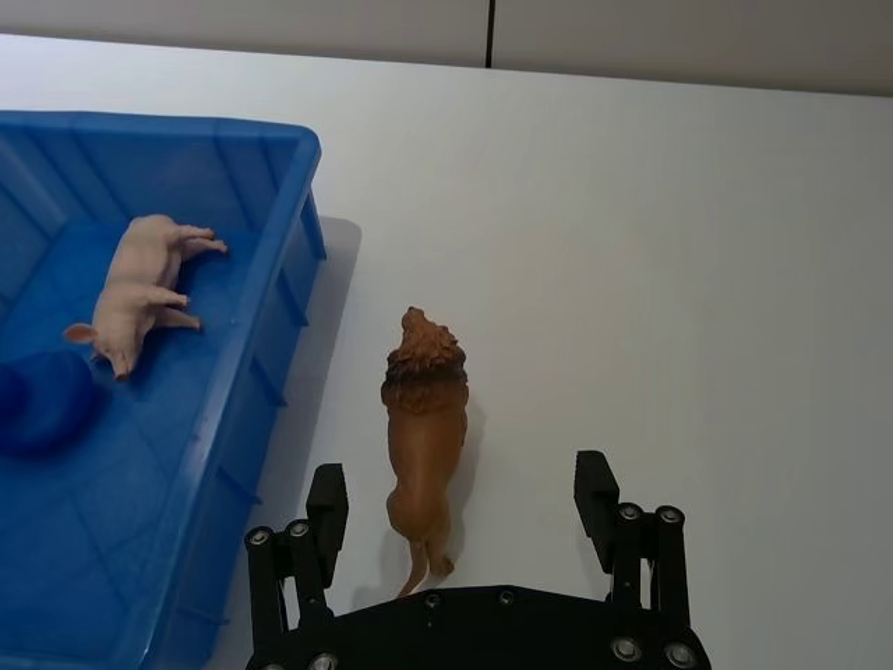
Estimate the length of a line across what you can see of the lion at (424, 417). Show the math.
True size ≈ 9.8 cm
Opposite edges: (424, 314), (424, 578)
Size in the image = 578 - 314 = 264 px
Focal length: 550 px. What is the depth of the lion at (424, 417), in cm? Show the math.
Depth = focal length * true size / size in the image = 550 * 9.8 / 264 = 20.4 cm
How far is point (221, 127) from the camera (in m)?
0.27
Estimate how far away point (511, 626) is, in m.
0.10
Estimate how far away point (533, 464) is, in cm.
24.8
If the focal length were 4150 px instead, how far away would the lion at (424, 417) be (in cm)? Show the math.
Depth = focal length * true size / size in the image = 4150 * 9.8 / 264 = 154.1 cm
